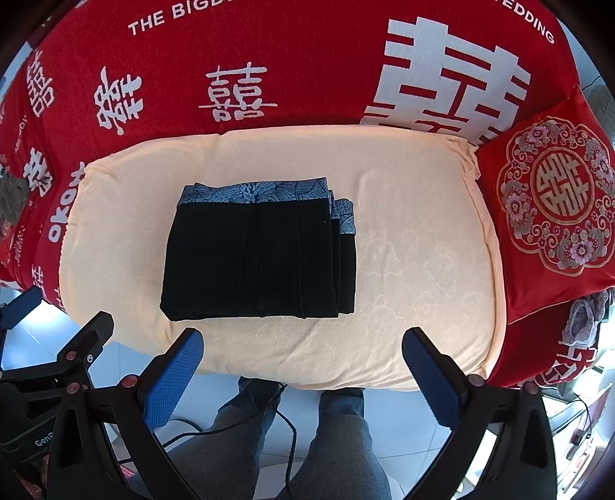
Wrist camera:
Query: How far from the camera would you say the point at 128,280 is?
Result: approximately 32.6 centimetres
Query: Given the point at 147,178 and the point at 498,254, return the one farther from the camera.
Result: the point at 147,178
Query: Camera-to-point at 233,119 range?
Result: approximately 41.8 centimetres
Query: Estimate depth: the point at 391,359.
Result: approximately 29.4 centimetres
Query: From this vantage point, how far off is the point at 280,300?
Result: approximately 27.3 centimetres
